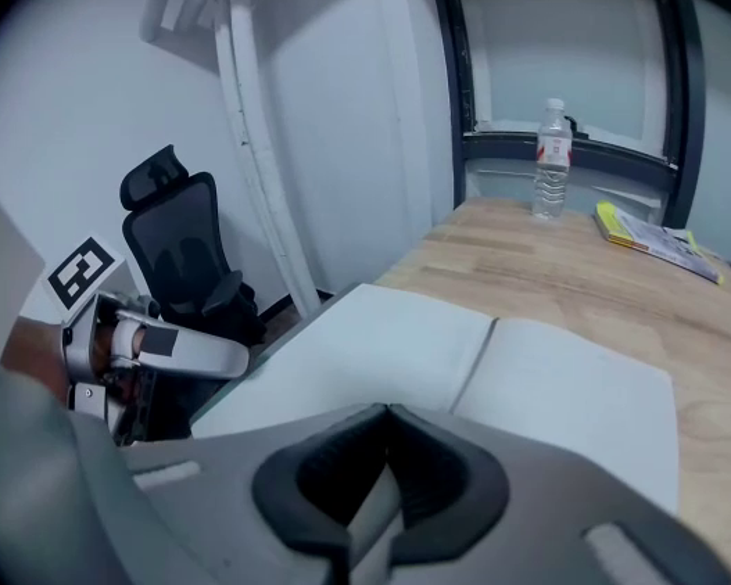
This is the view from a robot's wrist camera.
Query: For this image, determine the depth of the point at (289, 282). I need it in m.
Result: Approx. 1.241 meters.
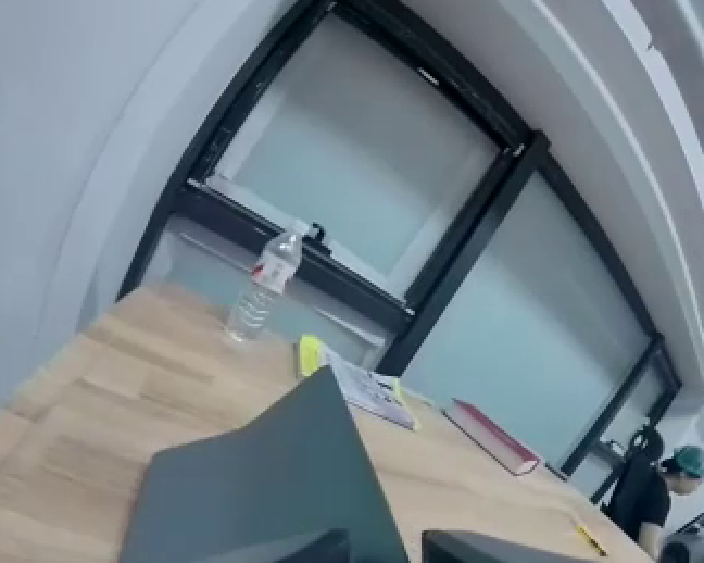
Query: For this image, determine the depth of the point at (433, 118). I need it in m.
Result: Approx. 1.152 meters.
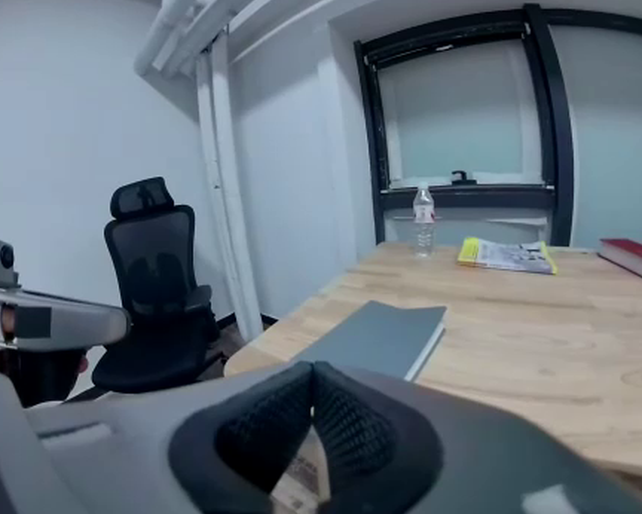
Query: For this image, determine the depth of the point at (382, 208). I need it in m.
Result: Approx. 1.228 meters.
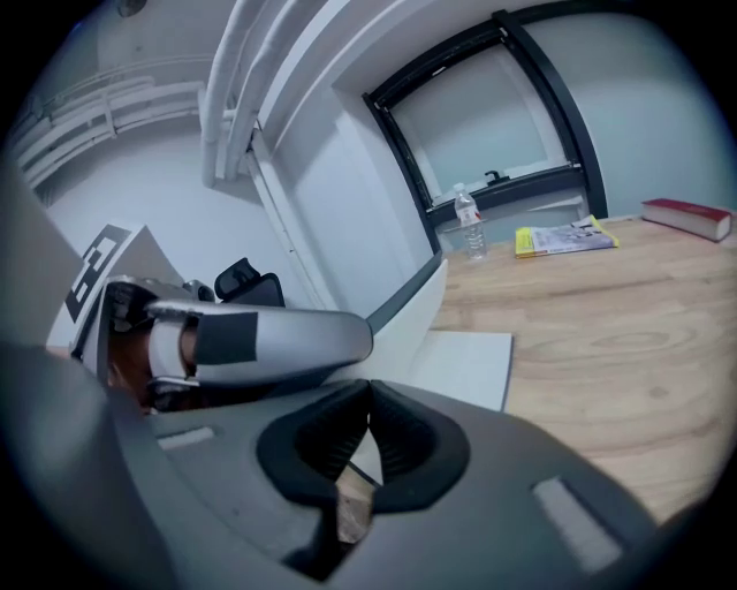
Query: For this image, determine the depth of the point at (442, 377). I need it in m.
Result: Approx. 0.187 meters.
